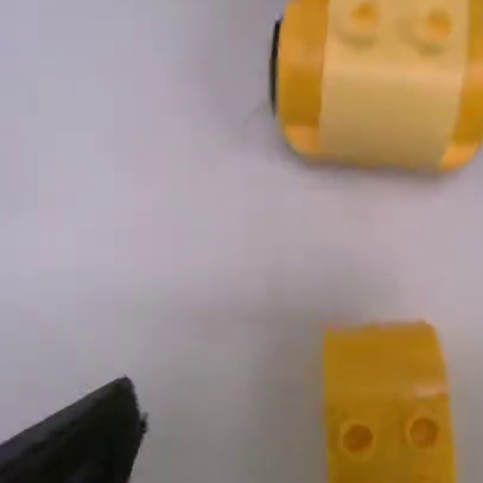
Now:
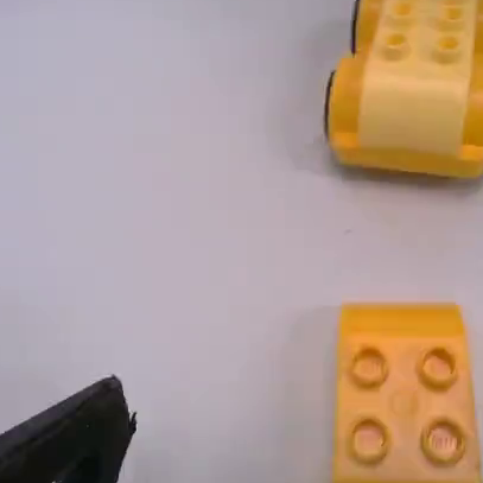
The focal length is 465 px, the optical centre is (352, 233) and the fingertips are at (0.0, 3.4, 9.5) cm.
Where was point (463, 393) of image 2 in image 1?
[445, 447]
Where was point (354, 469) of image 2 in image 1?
out of view
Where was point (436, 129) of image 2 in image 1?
[418, 137]
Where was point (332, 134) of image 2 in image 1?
[284, 123]
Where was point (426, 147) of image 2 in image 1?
[405, 150]
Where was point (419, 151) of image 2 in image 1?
[396, 153]
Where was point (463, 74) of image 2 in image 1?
[456, 62]
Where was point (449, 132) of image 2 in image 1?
[434, 137]
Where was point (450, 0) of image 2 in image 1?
out of view
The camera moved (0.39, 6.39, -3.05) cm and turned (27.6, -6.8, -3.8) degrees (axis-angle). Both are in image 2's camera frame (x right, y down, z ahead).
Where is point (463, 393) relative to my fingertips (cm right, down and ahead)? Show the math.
Match in image 1: (445, 447)
Lens distortion: small
Without the rotation = (445, 447) rotated by (-27.6, 6.8, 3.8) degrees = (536, 869)
Disparity in y = 869 − 393 = 476 px
Pixels from centre = 869 − 233 = 636 px
Depth = (focal length × move down − pixels from centre × move ahead) ÷ disparity = (465 × 6.39 − 636 × (-3.05)) ÷ 476 = (2971.35 − (-1939.8)) ÷ 476 = 4911.15 ÷ 476 = 10.3 cm
Right of the camera = (x − centre x) × depth ÷ focal length = (463 − 352) × 10.3 ÷ 465 = 2.5 cm
Down from the camera = (y − centre y) × depth ÷ focal length = (393 − 233) × 10.3 ÷ 465 = 3.5 cm
From the fingertips = (right, down, depth) − fingertips = (2.5, 3.5, 10.3) − (0.0, 3.4, 9.5) = (2.5, 0.1, 0.8) cm
Between the fingers? maybe
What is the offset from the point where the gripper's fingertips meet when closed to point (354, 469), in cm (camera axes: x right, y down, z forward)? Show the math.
Match in image 1: out of view, so can't triangulate
Estimated depth ≈ 9.5 cm
Right of the camera = (x − centre x) × depth ÷ focal length = (354 − 352) × 9.5 ÷ 465 = 0.0 cm
Down from the camera = (y − centre y) × depth ÷ focal length = (469 − 233) × 9.5 ÷ 465 = 4.8 cm
From the fingertips = (right, down, depth) − fingertips = (0.0, 4.8, 9.5) − (0.0, 3.4, 9.5) = (0.0, 1.4, 0.0) cm
Between the fingers? maybe
